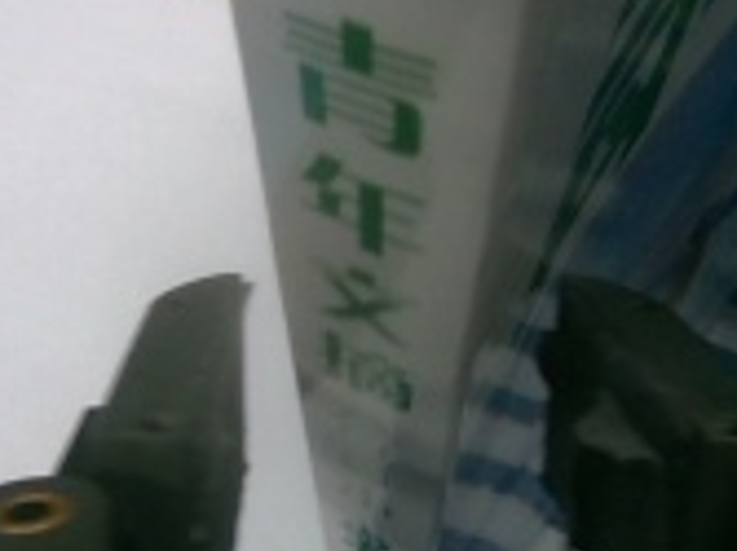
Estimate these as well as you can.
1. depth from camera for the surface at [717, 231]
0.213m
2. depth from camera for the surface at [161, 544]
0.073m
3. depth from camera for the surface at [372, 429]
0.100m
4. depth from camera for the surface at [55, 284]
0.327m
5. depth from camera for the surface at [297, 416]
0.303m
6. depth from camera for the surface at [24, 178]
0.351m
